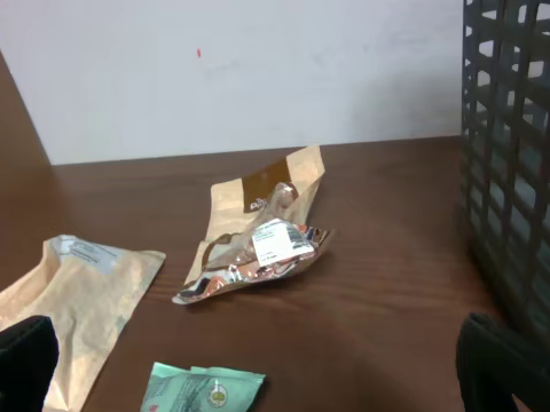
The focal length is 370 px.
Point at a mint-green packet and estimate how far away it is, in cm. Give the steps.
Pixel: (201, 389)
Opposite edges: (148, 387), (259, 387)
Apparent size = 259 - 148 = 111 px
True size ≈ 7.5 cm
Distance = focal length * true size / apparent size = 370 * 7.5 / 111 = 25.0 cm
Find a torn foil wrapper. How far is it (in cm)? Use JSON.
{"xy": [259, 255], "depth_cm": 33.1}
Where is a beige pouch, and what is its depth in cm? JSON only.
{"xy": [88, 280], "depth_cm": 35.4}
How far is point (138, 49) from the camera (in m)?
0.592
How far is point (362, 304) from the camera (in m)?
0.316
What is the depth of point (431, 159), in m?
0.509
